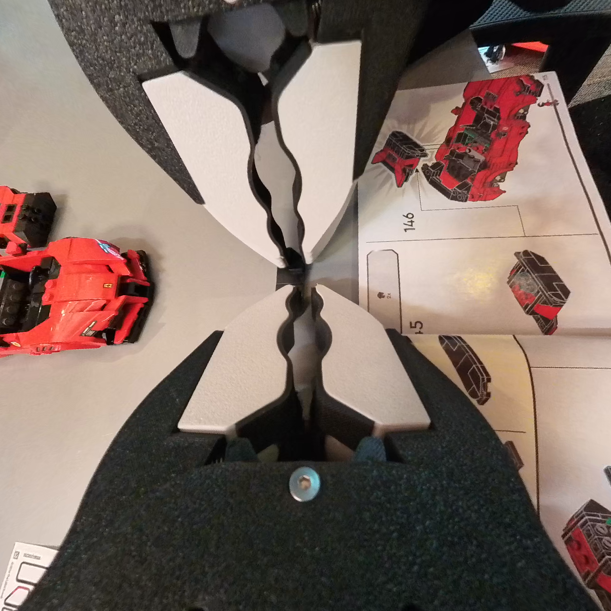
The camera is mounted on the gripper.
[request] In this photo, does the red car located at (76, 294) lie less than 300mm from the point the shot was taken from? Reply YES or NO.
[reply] YES
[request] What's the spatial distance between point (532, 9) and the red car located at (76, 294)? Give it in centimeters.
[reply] 34.6
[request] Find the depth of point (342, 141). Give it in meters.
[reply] 0.091
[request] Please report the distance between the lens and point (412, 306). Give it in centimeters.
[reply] 13.6
